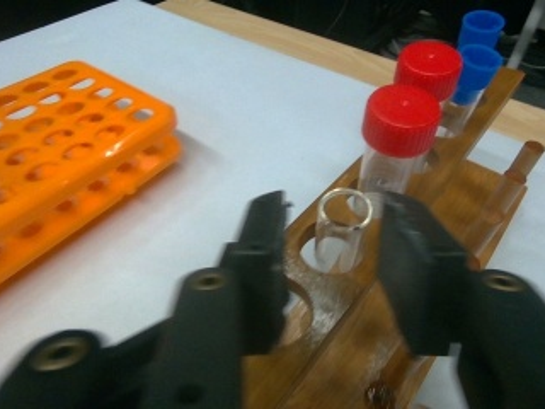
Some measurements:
| measured distance the wooden rack seen at column 481, row 183 to the uncapped tube seen at column 344, row 229 (cm) | 19.5 |
| est. distance pixel column 525, row 17 to pixel column 155, row 282 (cm) | 212.1 |
| true distance pixel column 259, row 278 to pixel column 322, row 242 (cm) | 2.3 |
| the uncapped tube seen at column 344, row 229 camera depth (cm) | 8.5 |
| the wooden rack seen at column 481, row 183 depth (cm) | 23.6 |
| 3D dist pixel column 465, row 357 to pixel column 363, row 220 (cm) | 3.7 |
